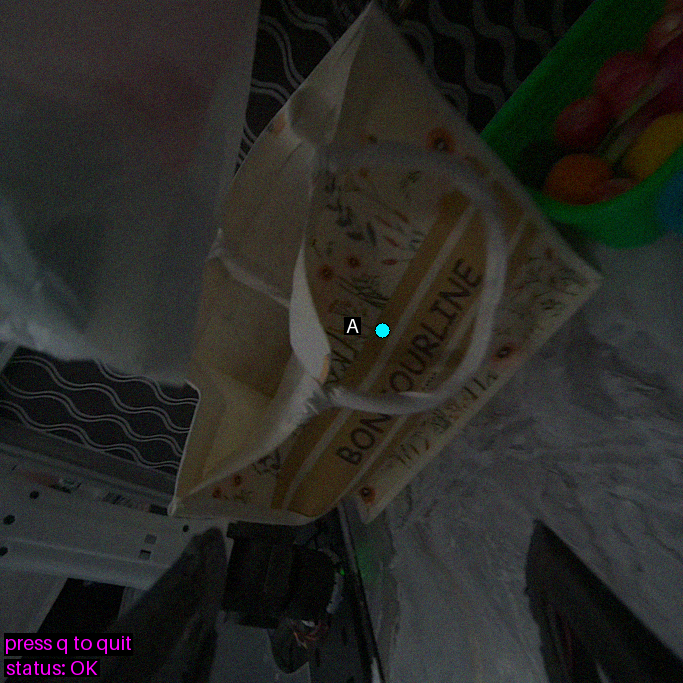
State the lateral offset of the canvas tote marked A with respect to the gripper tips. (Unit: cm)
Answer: Right: 0.9 cm
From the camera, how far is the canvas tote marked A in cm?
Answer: 33.3 cm
